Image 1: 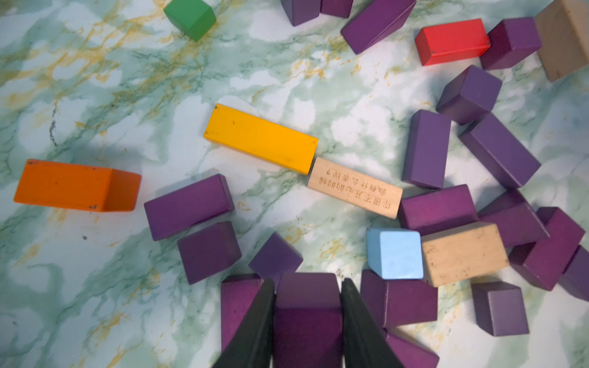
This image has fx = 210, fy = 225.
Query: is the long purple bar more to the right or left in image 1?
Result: right
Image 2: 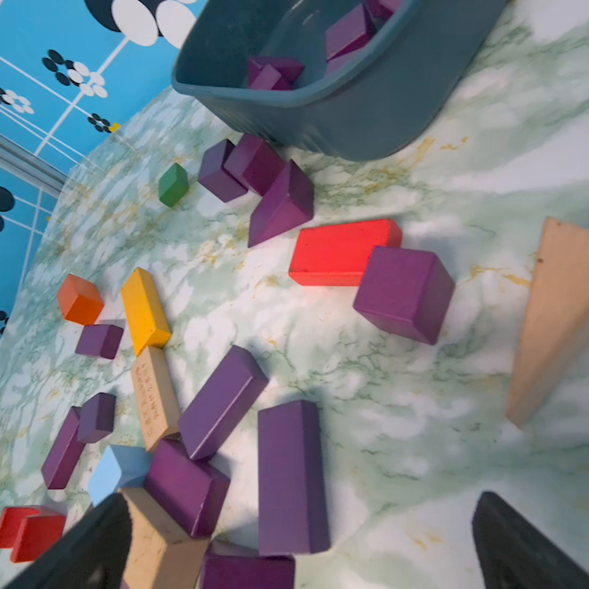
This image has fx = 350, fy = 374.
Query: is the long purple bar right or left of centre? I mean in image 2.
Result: left
